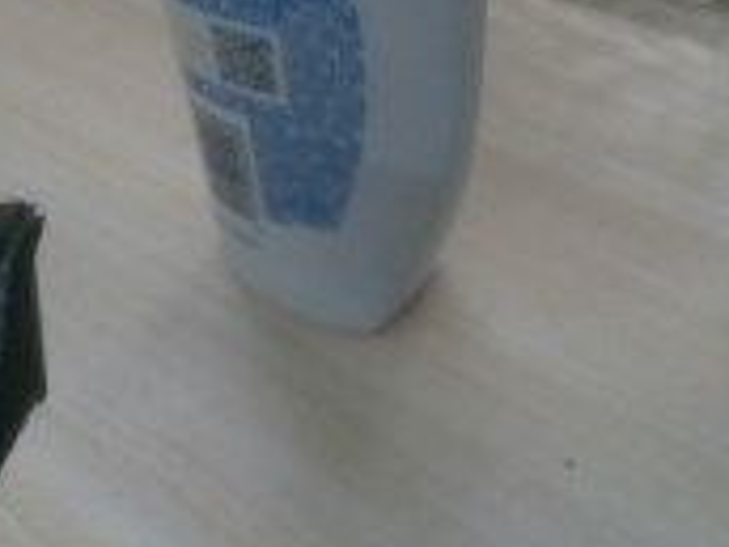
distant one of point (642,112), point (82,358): point (642,112)
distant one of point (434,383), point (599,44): point (599,44)
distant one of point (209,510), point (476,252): point (476,252)
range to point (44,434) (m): 0.186
